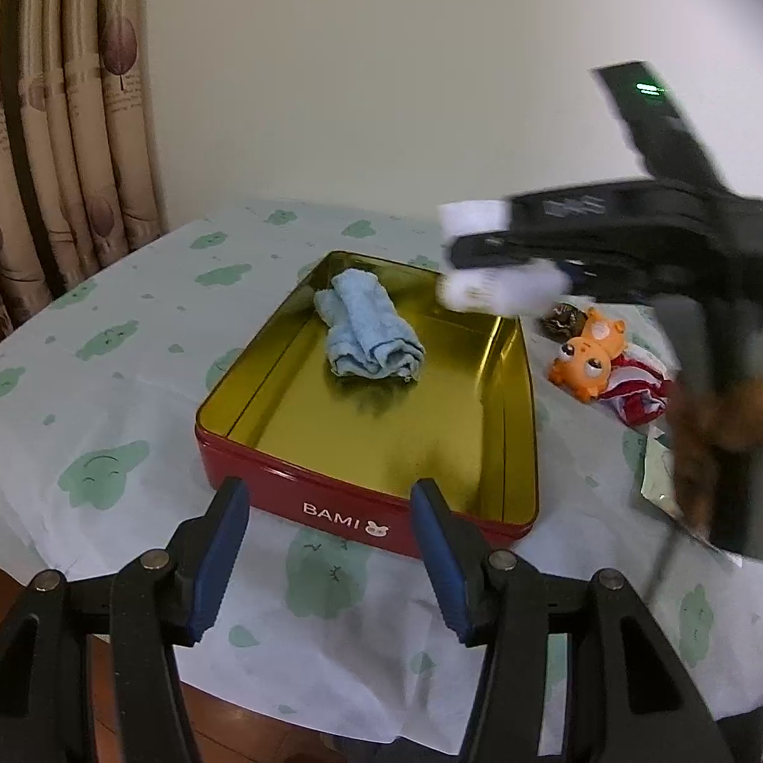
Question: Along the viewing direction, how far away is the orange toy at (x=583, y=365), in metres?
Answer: 0.275 metres.

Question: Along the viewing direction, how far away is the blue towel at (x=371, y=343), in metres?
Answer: 0.266 metres.

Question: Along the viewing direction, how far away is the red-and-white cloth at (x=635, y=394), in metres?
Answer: 0.258 metres.

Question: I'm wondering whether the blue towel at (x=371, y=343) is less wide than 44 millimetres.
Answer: No.

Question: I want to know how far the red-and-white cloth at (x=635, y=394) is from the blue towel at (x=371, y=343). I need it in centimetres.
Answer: 24.2 centimetres.

